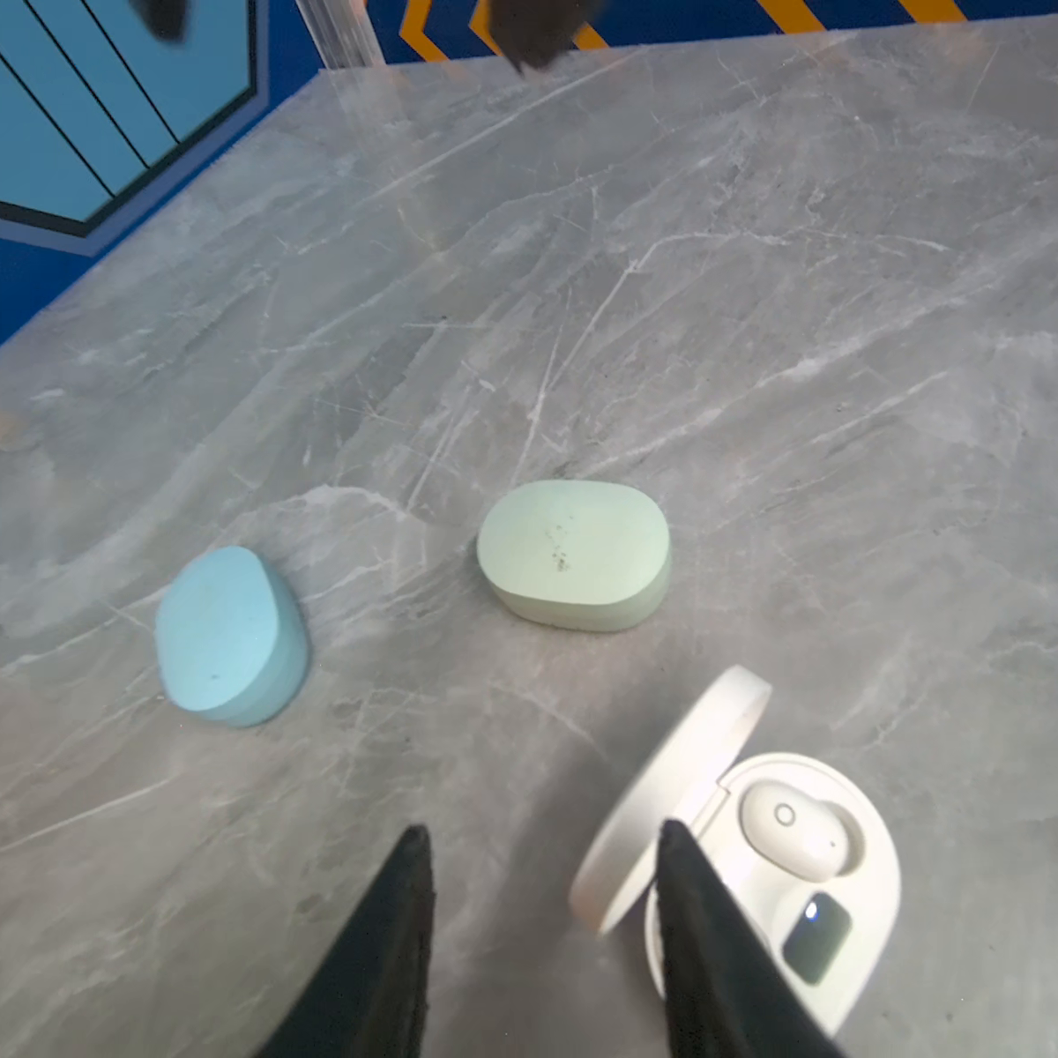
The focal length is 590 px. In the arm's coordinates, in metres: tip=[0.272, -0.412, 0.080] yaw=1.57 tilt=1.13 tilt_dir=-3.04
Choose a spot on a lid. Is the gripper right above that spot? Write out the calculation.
Lid: at (674, 784)
Spot straight below the gripper: (583, 883)
Error right in the picture ~ 0.021 m
Error up in the picture ~ 0.015 m
Picture right, in the arm's axes = (cos(yaw), sin(yaw)) = (cos(1.57), sin(1.57)) = (0.001, 1.000)
Picture up, in the arm's axes = (-sin(yaw), cos(yaw)) = (-1.000, 0.001)
Move = error right * picture right + error up * picture up = 0.021 * (0.001, 1.000) + 0.015 * (-1.000, 0.001) = (-0.015, 0.021) m
Goal = tip + move = (0.272, -0.412) + (-0.015, 0.021) = (0.257, -0.391) m
Length of the move = sqrt((-0.015)**2 + 0.021**2) = 0.026 m
Lined up (within 0.02 m)? 0.026 >= 0.02, so no
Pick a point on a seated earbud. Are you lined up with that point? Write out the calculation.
Seated earbud: at (792, 828)
Spot straight below the gripper: (583, 883)
Error right in the picture ~ 0.044 m
Error up in the picture ~ 0.010 m
Picture right, in the arm's axes = (cos(yaw), sin(yaw)) = (cos(1.57), sin(1.57)) = (0.001, 1.000)
Picture up, in the arm's axes = (-sin(yaw), cos(yaw)) = (-1.000, 0.001)
Move = error right * picture right + error up * picture up = 0.044 * (0.001, 1.000) + 0.010 * (-1.000, 0.001) = (-0.010, 0.044) m
Goal = tip + move = (0.272, -0.412) + (-0.010, 0.044) = (0.262, -0.368) m
Length of the move = sqrt((-0.010)**2 + 0.044**2) = 0.045 m
Lined up (within 0.02 m)? 0.045 >= 0.02, so no
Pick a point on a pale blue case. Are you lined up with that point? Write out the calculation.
Pale blue case: at (227, 622)
Spot straight below the gripper: (583, 883)
Error right in the picture ~ -0.116 m
Error up in the picture ~ 0.074 m
Picture right, in the arm's axes = (cos(yaw), sin(yaw)) = (cos(1.57), sin(1.57)) = (0.001, 1.000)
Picture up, in the arm's axes = (-sin(yaw), cos(yaw)) = (-1.000, 0.001)
Move = error right * picture right + error up * picture up = -0.116 * (0.001, 1.000) + 0.074 * (-1.000, 0.001) = (-0.074, -0.116) m
Goal = tip + move = (0.272, -0.412) + (-0.074, -0.116) = (0.198, -0.528) m
Length of the move = sqrt((-0.074)**2 + (-0.116)**2) = 0.138 m
Lined up (within 0.02 m)? 0.138 >= 0.02, so no
